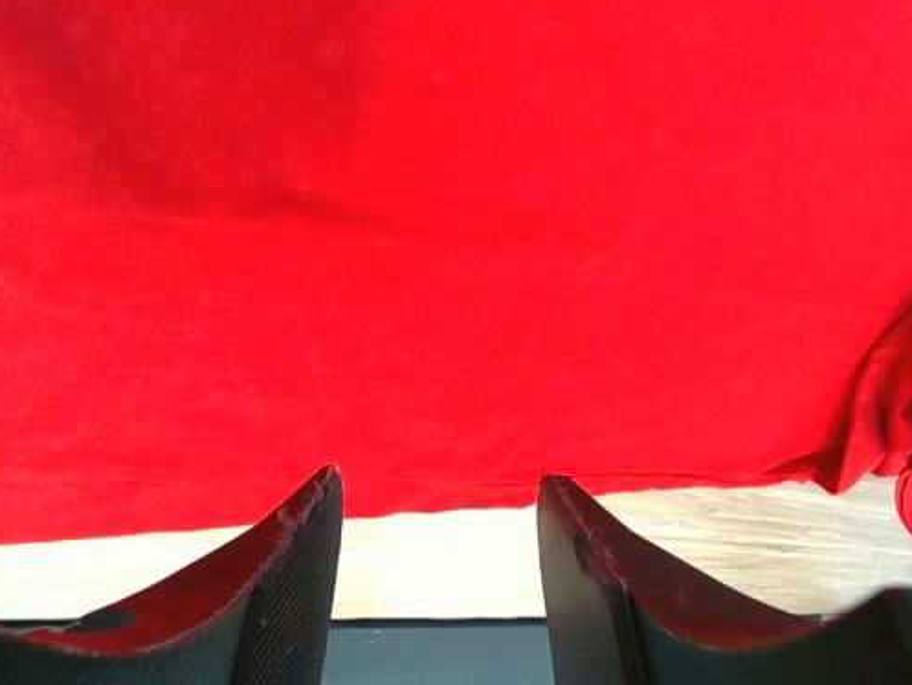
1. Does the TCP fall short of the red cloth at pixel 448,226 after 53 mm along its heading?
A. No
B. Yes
B
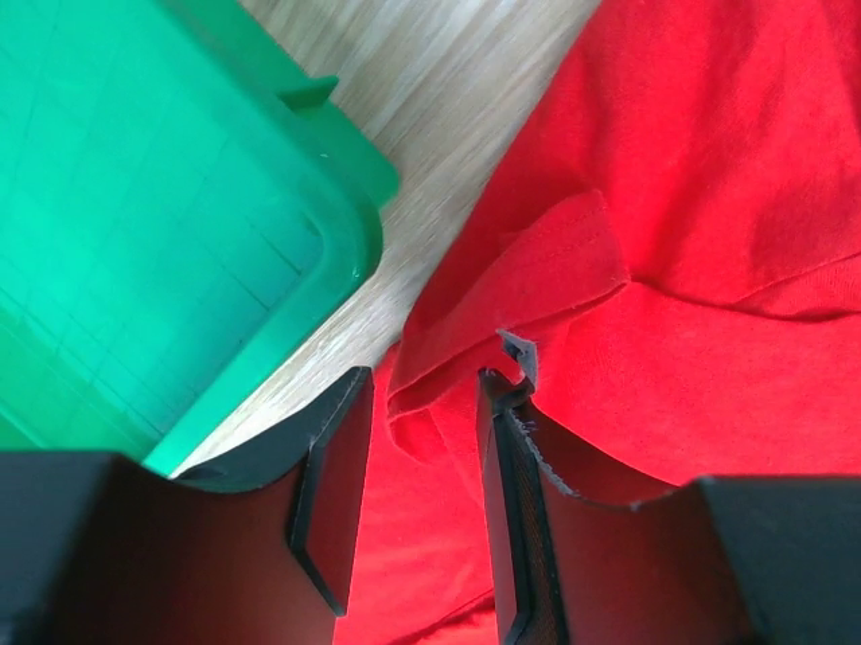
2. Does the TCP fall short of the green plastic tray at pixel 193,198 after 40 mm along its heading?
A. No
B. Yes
B
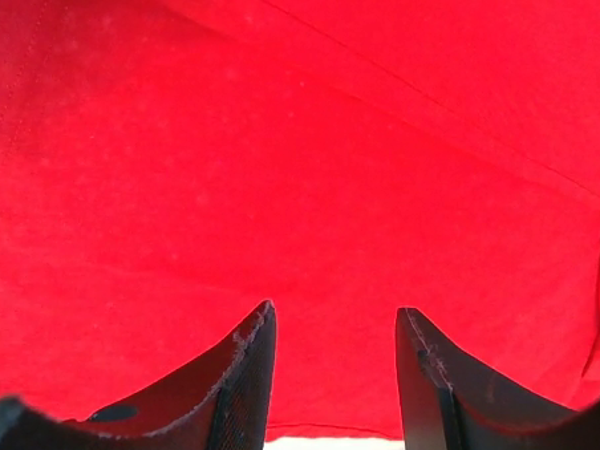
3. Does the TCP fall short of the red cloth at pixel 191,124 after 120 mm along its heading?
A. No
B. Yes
A
